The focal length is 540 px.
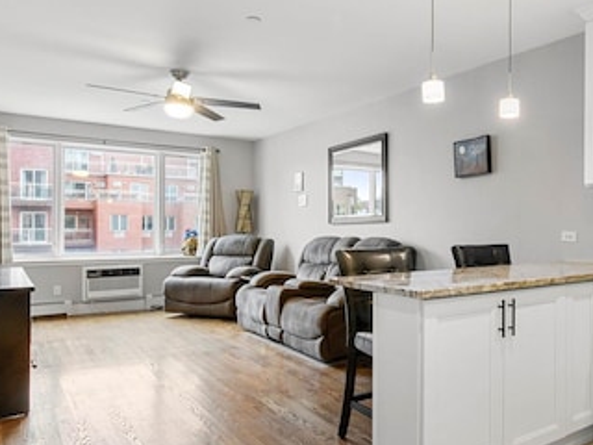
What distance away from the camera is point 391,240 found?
215 inches

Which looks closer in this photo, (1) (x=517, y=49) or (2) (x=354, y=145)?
(1) (x=517, y=49)

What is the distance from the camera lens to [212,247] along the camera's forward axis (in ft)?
26.1

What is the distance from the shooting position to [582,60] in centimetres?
354

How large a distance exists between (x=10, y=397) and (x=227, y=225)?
5196 mm

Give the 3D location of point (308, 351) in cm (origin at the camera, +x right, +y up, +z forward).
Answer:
(13, -113, 476)

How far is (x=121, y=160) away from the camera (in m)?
8.32

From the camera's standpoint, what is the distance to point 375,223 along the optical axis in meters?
5.88

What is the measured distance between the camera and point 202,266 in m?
7.97

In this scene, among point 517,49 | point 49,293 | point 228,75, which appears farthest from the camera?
point 49,293

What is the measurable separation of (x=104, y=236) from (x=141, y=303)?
3.43 ft

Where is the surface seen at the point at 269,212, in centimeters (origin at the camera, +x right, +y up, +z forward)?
(-34, 14, 837)

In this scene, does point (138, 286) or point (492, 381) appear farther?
point (138, 286)

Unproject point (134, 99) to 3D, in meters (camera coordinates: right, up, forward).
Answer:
(-1.69, 1.32, 6.47)

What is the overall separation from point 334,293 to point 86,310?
431 centimetres

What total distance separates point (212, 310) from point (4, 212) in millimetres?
2808

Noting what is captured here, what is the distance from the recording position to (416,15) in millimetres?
3616

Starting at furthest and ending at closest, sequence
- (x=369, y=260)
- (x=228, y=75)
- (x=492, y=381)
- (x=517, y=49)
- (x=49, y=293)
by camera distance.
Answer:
(x=49, y=293), (x=228, y=75), (x=517, y=49), (x=369, y=260), (x=492, y=381)

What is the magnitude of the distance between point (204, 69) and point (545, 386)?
400 centimetres

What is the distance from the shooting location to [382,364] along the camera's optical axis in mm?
2260

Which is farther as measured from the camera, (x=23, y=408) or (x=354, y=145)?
(x=354, y=145)

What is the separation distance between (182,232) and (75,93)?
2.80 metres

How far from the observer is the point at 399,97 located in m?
5.53
